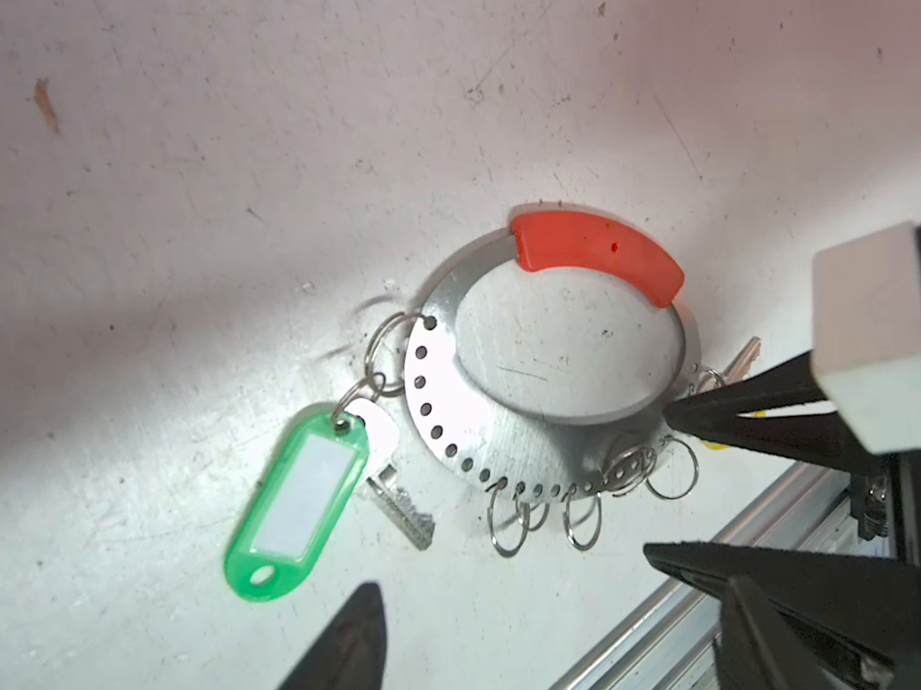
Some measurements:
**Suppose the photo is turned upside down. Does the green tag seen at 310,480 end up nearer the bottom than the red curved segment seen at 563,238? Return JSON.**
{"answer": "no"}

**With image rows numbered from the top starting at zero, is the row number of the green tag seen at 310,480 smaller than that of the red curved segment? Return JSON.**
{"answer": "no"}

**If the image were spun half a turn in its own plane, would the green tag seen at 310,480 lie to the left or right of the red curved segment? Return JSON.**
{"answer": "right"}

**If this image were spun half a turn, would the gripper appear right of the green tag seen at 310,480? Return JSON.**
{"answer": "no"}

